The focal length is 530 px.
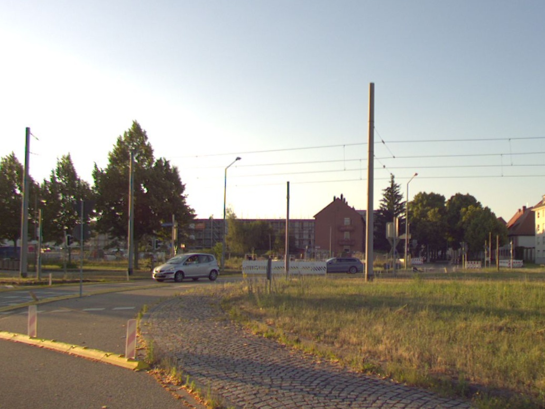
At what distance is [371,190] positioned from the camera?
22.8 metres

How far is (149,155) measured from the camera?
188 ft

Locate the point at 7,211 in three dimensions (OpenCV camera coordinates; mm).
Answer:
(-30621, 921, 63926)

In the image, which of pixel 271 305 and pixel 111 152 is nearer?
pixel 271 305

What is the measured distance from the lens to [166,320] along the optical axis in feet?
34.5

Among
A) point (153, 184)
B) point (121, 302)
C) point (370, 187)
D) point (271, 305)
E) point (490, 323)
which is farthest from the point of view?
point (153, 184)

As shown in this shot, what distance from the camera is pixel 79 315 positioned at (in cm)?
1287

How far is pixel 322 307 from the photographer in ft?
36.1

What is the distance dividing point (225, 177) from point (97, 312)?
37.4m

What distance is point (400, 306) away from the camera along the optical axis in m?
10.6

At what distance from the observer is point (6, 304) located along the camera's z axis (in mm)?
16703

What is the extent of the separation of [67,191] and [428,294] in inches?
2167

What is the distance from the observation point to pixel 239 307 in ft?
38.2

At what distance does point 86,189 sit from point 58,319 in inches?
2083

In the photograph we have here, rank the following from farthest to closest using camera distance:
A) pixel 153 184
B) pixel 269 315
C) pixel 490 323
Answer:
pixel 153 184, pixel 269 315, pixel 490 323

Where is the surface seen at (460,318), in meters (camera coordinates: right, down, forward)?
(3.14, 1.85, 8.50)

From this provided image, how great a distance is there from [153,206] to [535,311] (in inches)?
1849

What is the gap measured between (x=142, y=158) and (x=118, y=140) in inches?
132

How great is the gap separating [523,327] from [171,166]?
174ft

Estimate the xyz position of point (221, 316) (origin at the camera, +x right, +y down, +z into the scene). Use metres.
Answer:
(-1.05, 2.26, 10.99)

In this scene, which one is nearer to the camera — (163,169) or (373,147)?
(373,147)

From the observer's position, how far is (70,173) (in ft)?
204

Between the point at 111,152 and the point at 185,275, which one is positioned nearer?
the point at 185,275
